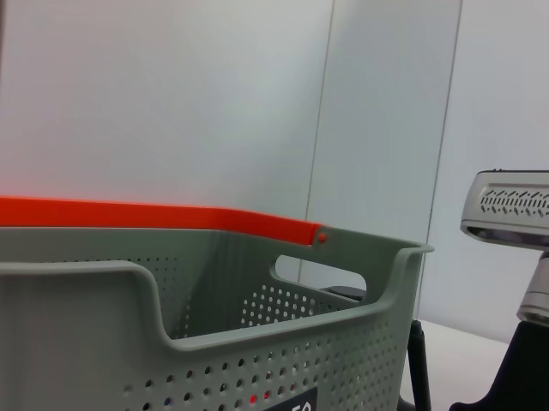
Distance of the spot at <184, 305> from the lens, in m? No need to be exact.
0.54 metres.

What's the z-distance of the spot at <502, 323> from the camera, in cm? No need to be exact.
89 centimetres.

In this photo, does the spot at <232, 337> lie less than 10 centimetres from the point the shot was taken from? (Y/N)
N.

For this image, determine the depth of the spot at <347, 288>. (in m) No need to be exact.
0.56 metres.

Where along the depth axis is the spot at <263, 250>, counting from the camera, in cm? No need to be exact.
54 centimetres.

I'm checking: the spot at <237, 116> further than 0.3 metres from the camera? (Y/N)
Y.

